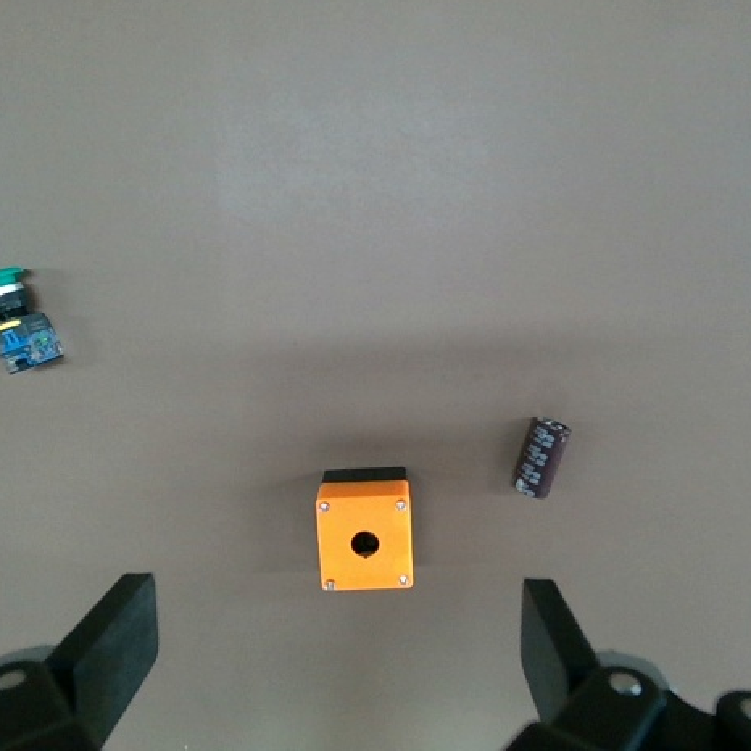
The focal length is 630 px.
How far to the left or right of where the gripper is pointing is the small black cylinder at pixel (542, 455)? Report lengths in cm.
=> right: 14 cm
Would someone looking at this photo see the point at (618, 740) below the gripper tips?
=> yes
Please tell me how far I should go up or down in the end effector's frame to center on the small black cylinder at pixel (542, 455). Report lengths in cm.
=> down: 5 cm
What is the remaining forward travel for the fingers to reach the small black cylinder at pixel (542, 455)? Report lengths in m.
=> 0.34 m
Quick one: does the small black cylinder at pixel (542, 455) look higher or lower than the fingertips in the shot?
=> higher
